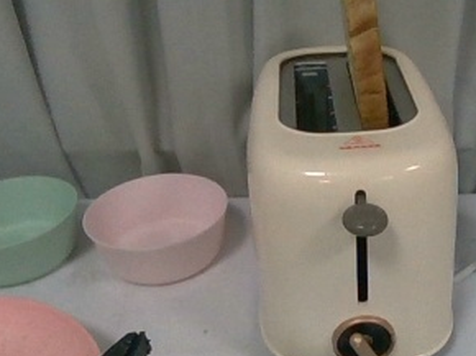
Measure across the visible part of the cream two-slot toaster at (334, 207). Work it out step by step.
True size ≈ 12.2 cm
Edge pixels: (251, 207), (455, 207)
Apparent size = 455 − 251 = 204 px
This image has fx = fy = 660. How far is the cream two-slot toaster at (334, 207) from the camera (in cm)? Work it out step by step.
Depth = focal length × true size ÷ apparent size = 660 × 12.2 ÷ 204 = 39.5 cm
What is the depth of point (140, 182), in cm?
59.4
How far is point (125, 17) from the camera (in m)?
0.522
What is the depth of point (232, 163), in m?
0.612
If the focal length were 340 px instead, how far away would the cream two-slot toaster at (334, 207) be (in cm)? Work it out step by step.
Depth = focal length × true size ÷ apparent size = 340 × 12.2 ÷ 204 = 20.3 cm
